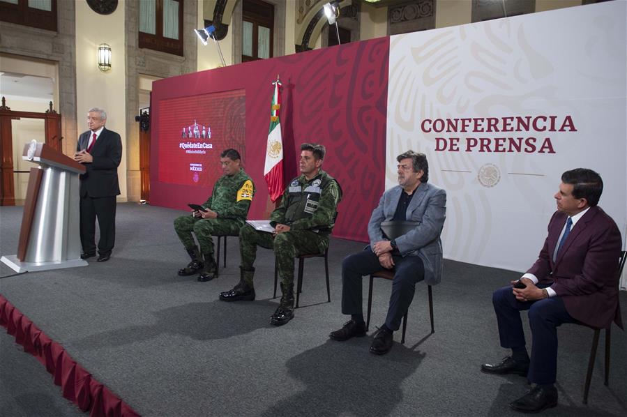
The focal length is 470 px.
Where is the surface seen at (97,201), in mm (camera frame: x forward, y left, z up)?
(4453, 2027, 62)

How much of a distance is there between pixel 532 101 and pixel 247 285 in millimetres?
3160

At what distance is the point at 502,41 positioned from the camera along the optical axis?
4.62 metres

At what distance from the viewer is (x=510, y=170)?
181 inches

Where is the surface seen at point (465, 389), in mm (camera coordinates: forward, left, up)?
(2119, -681, -810)

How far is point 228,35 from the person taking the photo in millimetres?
11523

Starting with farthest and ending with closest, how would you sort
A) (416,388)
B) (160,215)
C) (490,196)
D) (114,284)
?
(160,215) → (490,196) → (114,284) → (416,388)

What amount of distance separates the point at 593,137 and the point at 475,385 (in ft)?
9.67

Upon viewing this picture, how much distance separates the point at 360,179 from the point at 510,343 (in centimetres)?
379

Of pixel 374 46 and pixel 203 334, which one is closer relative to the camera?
pixel 203 334

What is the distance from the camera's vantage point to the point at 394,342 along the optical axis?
106 inches

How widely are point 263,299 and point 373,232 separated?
1072mm

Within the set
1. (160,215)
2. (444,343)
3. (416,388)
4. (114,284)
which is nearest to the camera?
(416,388)

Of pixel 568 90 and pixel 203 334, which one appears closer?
pixel 203 334

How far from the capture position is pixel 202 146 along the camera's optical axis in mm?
8203

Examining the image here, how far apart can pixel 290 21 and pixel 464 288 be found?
35.4 feet

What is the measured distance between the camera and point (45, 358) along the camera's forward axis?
7.73 feet

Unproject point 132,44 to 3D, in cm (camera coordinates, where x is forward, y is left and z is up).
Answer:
(984, 375, 341)

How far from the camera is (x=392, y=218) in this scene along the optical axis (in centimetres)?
284

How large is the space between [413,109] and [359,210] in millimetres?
1415

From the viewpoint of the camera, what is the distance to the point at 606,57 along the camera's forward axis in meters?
4.04

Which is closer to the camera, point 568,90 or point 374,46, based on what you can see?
point 568,90

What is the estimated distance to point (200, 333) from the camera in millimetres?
2721
